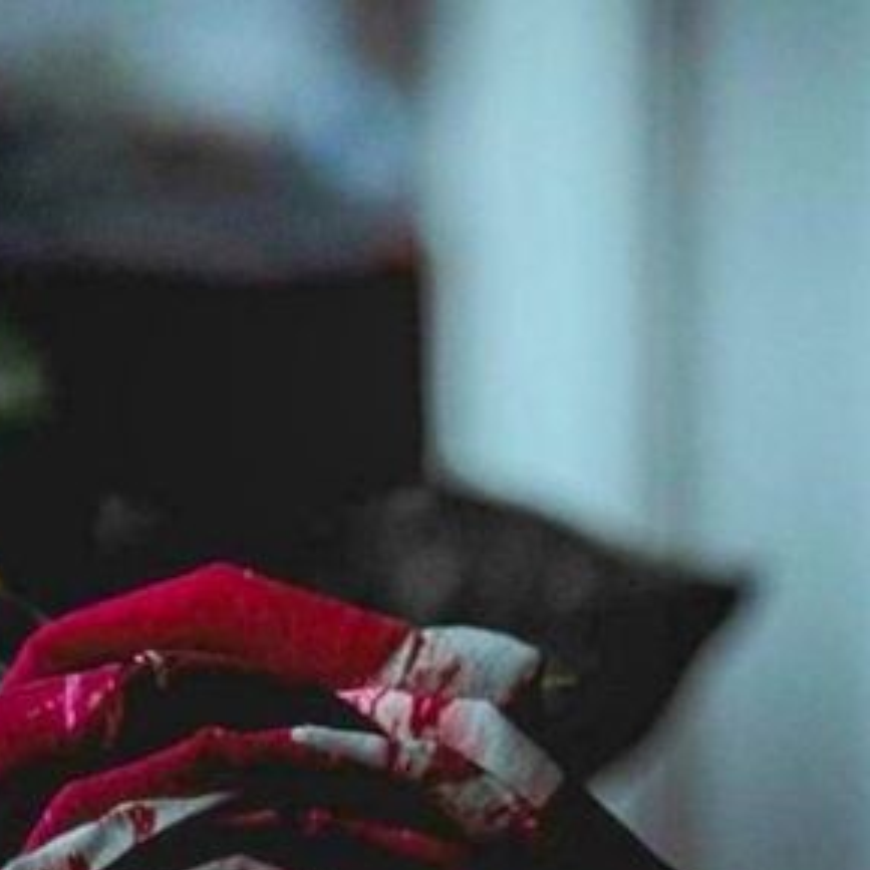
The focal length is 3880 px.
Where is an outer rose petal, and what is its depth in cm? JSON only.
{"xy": [278, 636], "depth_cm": 35.3}
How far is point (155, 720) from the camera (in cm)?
34.8
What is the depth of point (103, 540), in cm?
45.7
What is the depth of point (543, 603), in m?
0.448
